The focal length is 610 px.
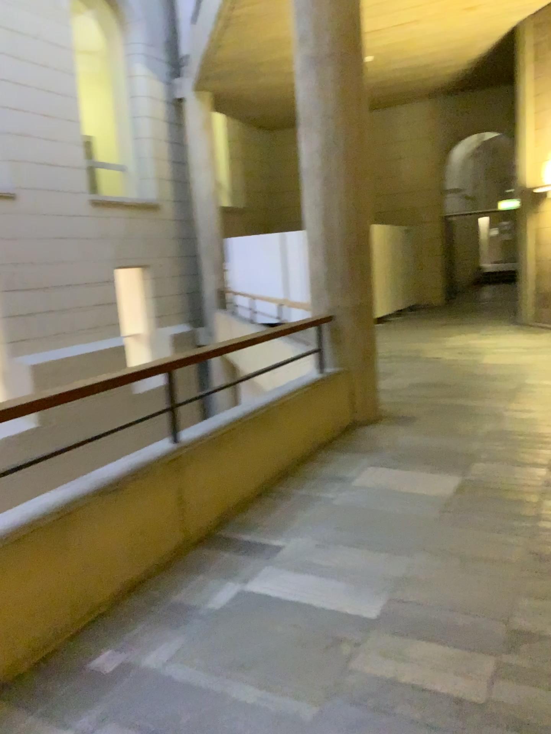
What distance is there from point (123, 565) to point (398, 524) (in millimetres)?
1370

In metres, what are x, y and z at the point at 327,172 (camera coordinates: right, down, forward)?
(0.40, -1.42, 4.66)

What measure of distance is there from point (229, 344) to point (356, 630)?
1.70 metres

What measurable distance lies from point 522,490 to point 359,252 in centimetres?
229

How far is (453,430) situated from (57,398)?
3.10 metres

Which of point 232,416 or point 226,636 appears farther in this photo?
point 232,416

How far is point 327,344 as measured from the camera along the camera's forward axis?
191 inches

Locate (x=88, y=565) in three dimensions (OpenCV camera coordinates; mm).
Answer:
(-759, 844, 2508)

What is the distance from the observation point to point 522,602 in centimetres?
237

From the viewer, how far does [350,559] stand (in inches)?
110

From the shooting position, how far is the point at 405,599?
244 cm

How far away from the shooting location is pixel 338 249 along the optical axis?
478cm

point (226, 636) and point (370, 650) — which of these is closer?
point (370, 650)

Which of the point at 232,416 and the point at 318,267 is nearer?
the point at 232,416

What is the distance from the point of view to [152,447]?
2.99 m

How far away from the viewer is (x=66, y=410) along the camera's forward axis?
100 inches

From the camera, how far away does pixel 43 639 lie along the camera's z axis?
88.9 inches

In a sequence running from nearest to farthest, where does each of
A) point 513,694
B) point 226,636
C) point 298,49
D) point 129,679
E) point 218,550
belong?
point 513,694 → point 129,679 → point 226,636 → point 218,550 → point 298,49

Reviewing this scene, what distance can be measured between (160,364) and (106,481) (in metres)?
0.64

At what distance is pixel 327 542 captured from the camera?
2.98 metres

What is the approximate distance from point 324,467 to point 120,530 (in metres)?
1.73

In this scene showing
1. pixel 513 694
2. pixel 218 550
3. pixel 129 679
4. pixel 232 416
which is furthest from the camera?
pixel 232 416

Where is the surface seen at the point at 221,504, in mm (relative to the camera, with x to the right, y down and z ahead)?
(-297, 814, 3416)
